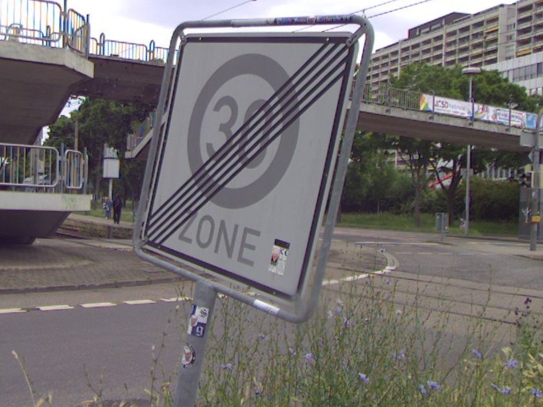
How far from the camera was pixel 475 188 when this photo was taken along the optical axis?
2841 inches

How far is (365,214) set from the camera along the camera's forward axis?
7691cm

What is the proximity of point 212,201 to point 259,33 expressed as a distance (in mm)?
580

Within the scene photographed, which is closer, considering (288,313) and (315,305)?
(288,313)

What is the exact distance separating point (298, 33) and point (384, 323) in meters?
6.83

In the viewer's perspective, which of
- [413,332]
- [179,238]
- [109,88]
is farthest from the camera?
[109,88]

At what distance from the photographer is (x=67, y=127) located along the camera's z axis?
54855 millimetres

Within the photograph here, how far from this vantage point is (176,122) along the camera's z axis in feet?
8.12

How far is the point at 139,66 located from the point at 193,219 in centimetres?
2146

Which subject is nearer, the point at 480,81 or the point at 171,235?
the point at 171,235

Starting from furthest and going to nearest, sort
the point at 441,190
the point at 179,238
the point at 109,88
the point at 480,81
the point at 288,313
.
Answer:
the point at 441,190 → the point at 480,81 → the point at 109,88 → the point at 288,313 → the point at 179,238

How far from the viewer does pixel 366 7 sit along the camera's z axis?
208 cm

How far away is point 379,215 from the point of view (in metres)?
72.9

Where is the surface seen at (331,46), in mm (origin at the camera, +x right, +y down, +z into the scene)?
(172, -456, 2048)

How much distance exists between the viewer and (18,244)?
15.9 metres

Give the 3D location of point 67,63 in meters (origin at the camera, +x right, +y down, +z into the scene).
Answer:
(-4.24, -2.82, 13.15)

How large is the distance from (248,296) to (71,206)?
4968mm

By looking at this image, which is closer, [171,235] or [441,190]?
[171,235]

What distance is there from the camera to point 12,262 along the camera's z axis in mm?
12371

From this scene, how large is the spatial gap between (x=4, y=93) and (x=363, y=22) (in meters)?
14.5

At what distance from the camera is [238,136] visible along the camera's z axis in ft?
7.45

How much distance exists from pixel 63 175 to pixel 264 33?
45.1 feet

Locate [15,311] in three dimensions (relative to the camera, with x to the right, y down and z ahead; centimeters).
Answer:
(-332, 136, 807)
